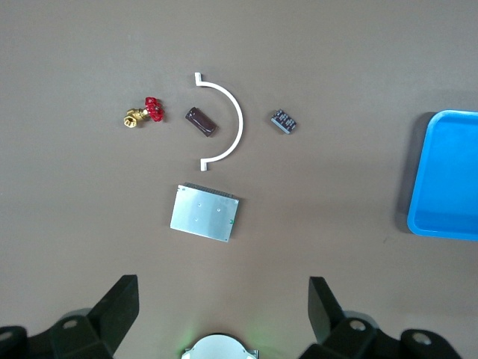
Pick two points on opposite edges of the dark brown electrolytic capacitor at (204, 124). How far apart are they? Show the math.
Physical size ≈ 6.4 cm
Edges: (190, 111), (213, 132)
Apparent size = √((213 - 190)² + (132 - 111)²) = 31 px
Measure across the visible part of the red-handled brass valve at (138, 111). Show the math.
Physical size ≈ 7.3 cm
Edges: (125, 115), (160, 107)
Apparent size = √((160 - 125)² + (115 - 107)²) = 36 px
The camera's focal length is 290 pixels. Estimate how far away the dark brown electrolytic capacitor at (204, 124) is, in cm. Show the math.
Distance = focal length · physical size / apparent size = 290 · 6.4 / 31 = 59.9 cm
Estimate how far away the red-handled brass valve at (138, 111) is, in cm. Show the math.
Distance = focal length · physical size / apparent size = 290 · 7.3 / 36 = 58.8 cm
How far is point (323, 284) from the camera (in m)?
0.139
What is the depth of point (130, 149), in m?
0.630
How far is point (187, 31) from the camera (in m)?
0.577
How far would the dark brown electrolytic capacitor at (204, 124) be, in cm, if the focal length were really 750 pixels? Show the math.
Distance = focal length · physical size / apparent size = 750 · 6.4 / 31 = 154.8 cm
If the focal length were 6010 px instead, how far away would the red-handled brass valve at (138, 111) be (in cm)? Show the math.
Distance = focal length · physical size / apparent size = 6010 · 7.3 / 36 = 1218.7 cm
